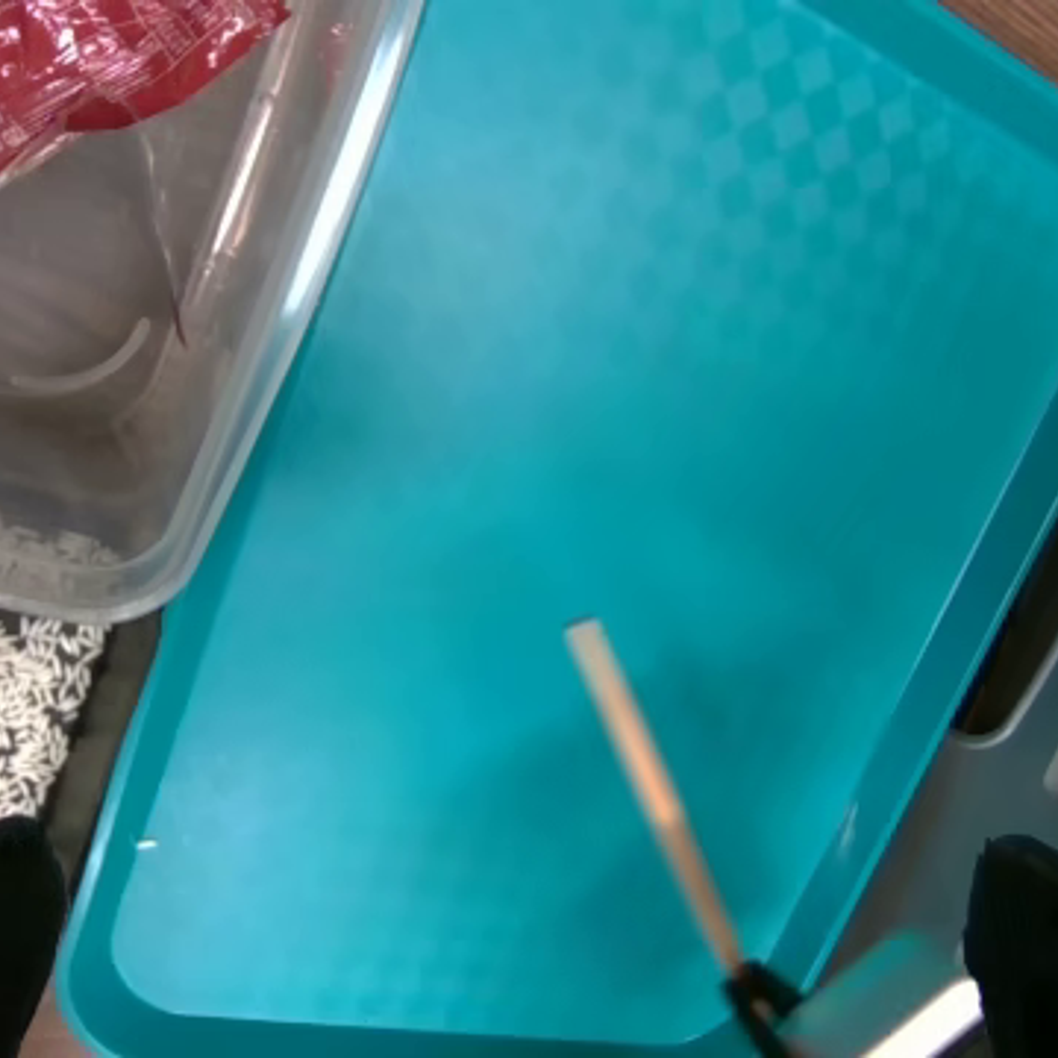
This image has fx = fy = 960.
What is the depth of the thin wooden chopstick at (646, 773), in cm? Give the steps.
Actual span ≈ 12.9 cm
Endpoints: (579, 625), (736, 970)
Span in pixels = √((736 − 579)² + (970 − 625)²) = 379 px
Distance = focal length × actual span / span in pixels = 960 × 12.9 / 379 = 32.7 cm
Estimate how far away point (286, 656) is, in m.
0.30
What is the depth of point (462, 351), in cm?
29.1
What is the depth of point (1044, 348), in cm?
35.8
